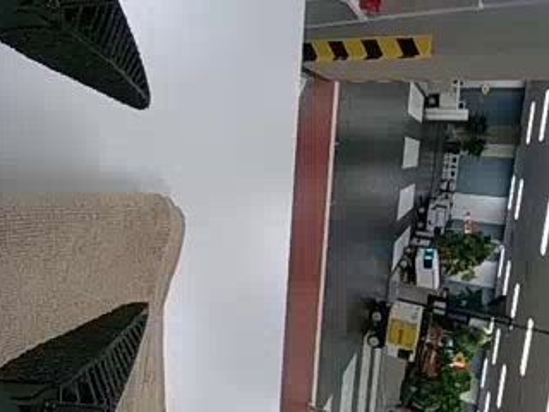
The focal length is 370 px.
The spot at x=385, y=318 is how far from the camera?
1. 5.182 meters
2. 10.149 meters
1
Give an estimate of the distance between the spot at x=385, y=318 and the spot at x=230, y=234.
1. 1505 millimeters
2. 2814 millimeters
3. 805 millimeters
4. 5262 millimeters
4
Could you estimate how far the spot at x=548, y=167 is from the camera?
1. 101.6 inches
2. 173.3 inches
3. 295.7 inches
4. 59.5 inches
3
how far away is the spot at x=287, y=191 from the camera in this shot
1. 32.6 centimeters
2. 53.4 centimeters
2
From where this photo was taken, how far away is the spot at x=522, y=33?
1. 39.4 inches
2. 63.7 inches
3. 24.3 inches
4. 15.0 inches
2
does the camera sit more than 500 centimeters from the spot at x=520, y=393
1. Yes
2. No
1
